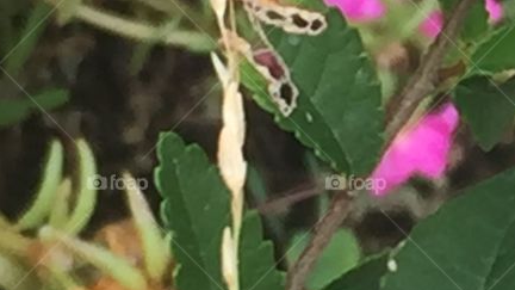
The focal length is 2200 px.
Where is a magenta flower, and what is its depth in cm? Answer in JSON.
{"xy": [419, 150], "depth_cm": 32.0}
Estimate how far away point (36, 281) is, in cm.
30.7
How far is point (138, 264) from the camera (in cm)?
31.6
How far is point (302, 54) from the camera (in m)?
0.17
